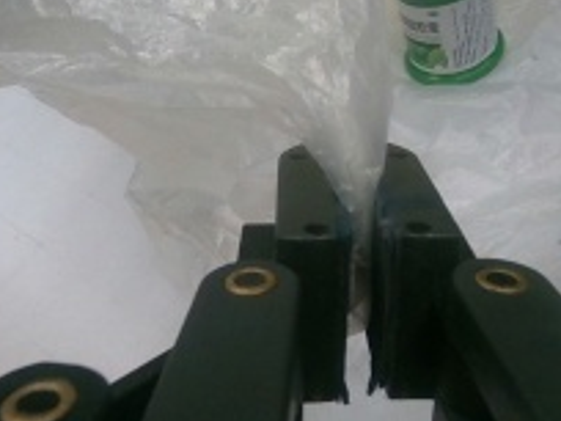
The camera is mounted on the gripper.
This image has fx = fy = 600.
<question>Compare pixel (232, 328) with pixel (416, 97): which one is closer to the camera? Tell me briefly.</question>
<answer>Pixel (232, 328).</answer>
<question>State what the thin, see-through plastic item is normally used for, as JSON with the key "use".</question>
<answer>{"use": "holding or carrying things"}</answer>
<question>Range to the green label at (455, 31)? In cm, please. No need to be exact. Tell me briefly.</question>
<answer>About 21 centimetres from the camera.</answer>
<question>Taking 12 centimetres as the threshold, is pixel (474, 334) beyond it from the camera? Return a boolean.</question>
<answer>False</answer>
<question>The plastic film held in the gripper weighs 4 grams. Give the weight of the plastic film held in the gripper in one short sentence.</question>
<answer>The plastic film weighs 4 grams.</answer>
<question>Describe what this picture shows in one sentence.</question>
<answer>A black gripper pinches a crumpled translucent plastic bag over a white surface, with the bottom of a green and white container visible at the top right.</answer>
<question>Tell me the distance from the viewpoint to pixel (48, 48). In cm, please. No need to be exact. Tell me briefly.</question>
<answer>16 centimetres or so.</answer>
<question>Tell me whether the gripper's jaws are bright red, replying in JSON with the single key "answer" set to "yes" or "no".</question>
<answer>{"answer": "no"}</answer>
